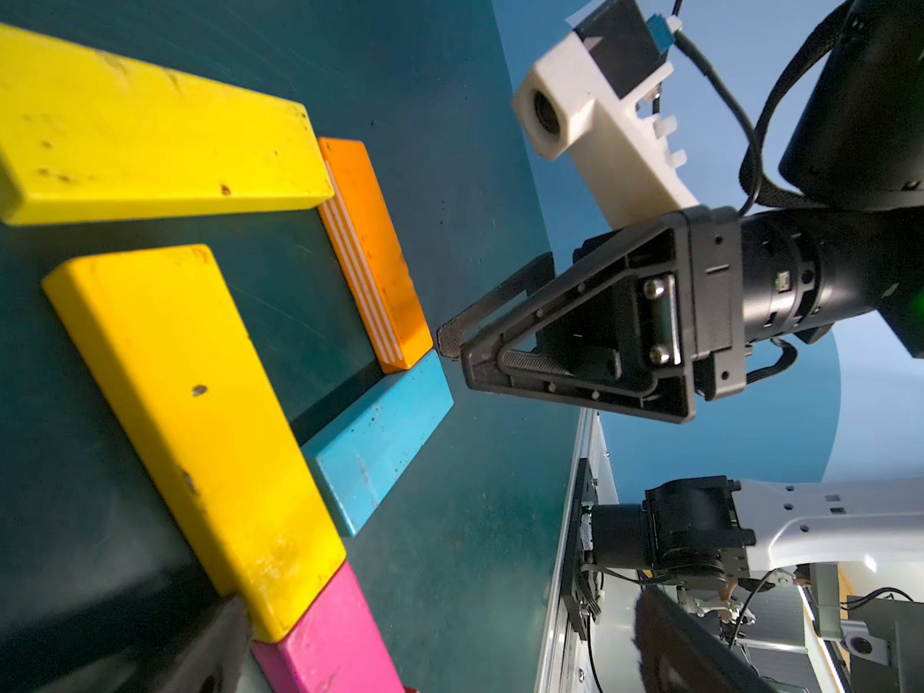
Relative to the gripper, the orange bar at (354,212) is on the left.
You point straight at the magenta block after moving 3 cm left and 3 cm down.
The TCP, moving up or down in the tool frame to center on the orange bar, needs to go 7 cm up.
The orange bar lies ahead of the gripper tips, along the gripper axis, by 9 cm.
